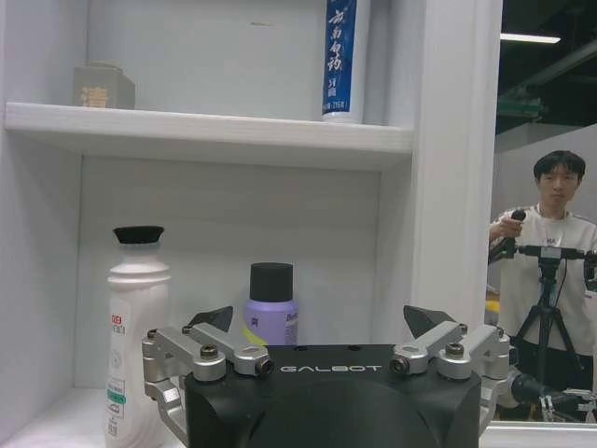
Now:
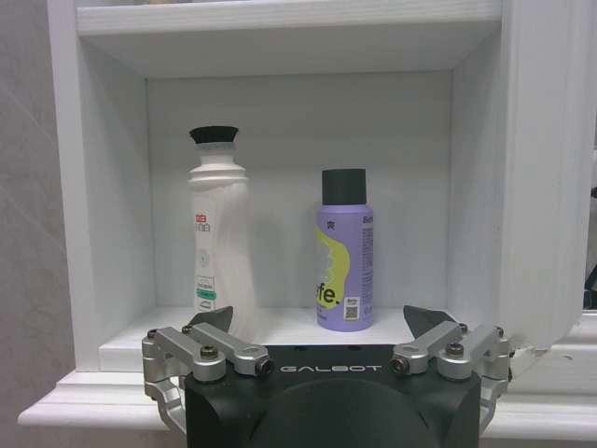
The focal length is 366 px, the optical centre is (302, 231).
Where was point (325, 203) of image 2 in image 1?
[251, 297]
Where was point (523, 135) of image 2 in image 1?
[427, 263]
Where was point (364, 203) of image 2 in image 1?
[290, 299]
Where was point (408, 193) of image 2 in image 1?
[335, 284]
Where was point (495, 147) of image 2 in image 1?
[406, 266]
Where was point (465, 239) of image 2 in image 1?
[383, 338]
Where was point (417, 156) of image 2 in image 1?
[345, 249]
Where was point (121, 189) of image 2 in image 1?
[41, 273]
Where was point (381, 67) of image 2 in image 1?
[315, 166]
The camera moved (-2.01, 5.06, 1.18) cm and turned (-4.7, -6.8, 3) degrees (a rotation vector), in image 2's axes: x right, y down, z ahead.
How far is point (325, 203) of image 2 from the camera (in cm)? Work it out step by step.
In image 1: (251, 297)
Lens distortion: small
With the camera's turn undone = (251, 297) rotated by (4.7, 6.8, -3) degrees = (298, 267)
Parallax in y = 267 - 203 = 64 px
Pixels from centre = 267 - 231 = 36 px
Depth = (focal length * move down - pixels from centre * move ahead) / parallax = (366 * 5.06 - 36 * 1.18) / 64 = (1851.96 - 42.48) / 64 = 1809.48 / 64 = 28.3 cm
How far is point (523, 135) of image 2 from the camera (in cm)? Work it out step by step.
In image 1: (427, 263)
Lens distortion: small
With the camera's turn undone = (427, 263) rotated by (4.7, 6.8, -3) degrees = (478, 226)
Parallax in y = 226 - 135 = 91 px
Pixels from centre = 226 - 231 = -5 px
Depth = (focal length * move down - pixels from centre * move ahead) / parallax = (366 * 5.06 - (-5) * 1.18) / 91 = (1851.96 - (-5.9)) / 91 = 1857.86 / 91 = 20.4 cm
